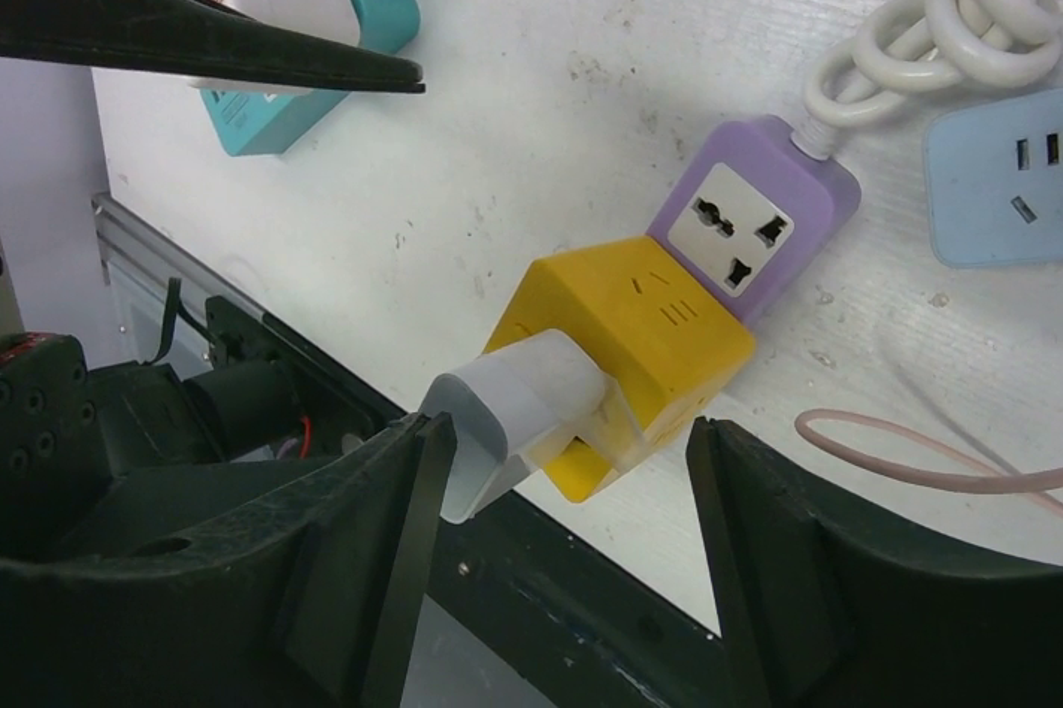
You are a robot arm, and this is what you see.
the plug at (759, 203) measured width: 0.050 meters
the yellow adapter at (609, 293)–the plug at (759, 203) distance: 0.058 meters
